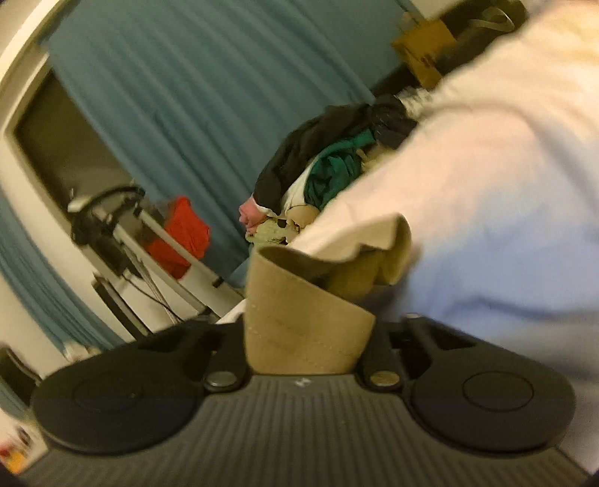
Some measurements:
Less than 270 cm between the lens and point (276,131)? Yes or no?

yes

Looking at this photo, what's the depth of point (494,255)? Give it in centimeters.

10.6 cm

what depth is point (189,33) at
Give it in centimeters.

101.1 cm

How far is point (376,33) from where the picture was taken? Give it in centimeters.

116.1 cm

In terms of distance to the camera, which is greater: point (344,164) or point (170,147)?

point (170,147)

So how far away from us is point (255,165) in this picture? Give it in centimeters.

123.8 cm

Say how far point (170,147) is from point (276,131). Give it in centimeters.

49.6 cm

